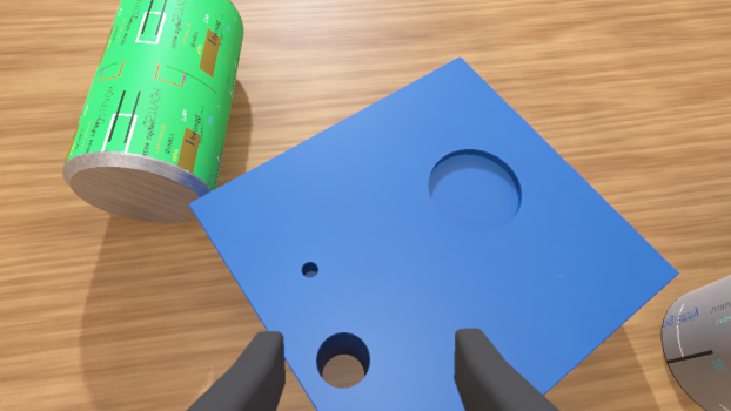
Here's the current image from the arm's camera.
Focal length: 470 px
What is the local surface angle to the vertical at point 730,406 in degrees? 0
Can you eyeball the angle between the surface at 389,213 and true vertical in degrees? 90
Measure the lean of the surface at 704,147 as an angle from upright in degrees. 90
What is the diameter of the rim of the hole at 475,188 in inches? 1.7
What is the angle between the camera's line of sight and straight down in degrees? 26
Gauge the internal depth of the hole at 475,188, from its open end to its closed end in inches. 0.2
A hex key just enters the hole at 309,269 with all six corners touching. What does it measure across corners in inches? 0.3
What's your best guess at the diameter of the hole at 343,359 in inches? 0.8
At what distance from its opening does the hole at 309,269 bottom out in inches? 0.5
